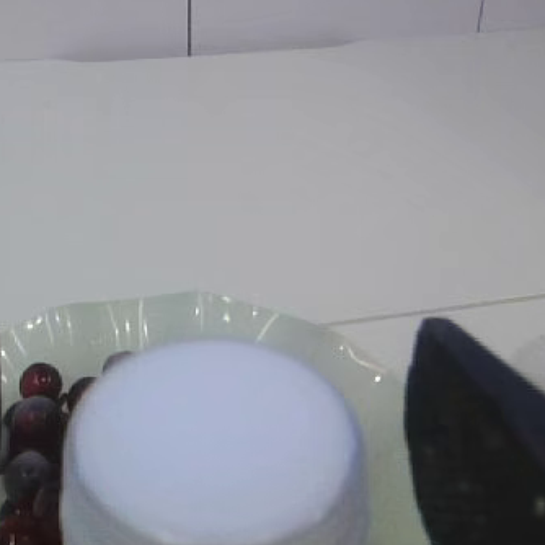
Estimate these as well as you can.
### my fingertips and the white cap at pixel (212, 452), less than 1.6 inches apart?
yep

